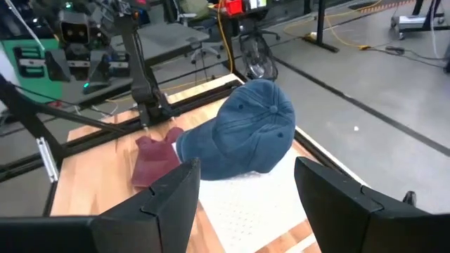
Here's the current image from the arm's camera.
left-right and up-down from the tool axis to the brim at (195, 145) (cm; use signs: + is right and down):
-8.1, 14.8
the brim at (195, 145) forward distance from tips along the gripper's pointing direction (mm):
337
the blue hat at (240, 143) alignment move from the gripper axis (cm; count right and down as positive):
1.0, 13.0
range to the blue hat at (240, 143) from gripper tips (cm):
33.2
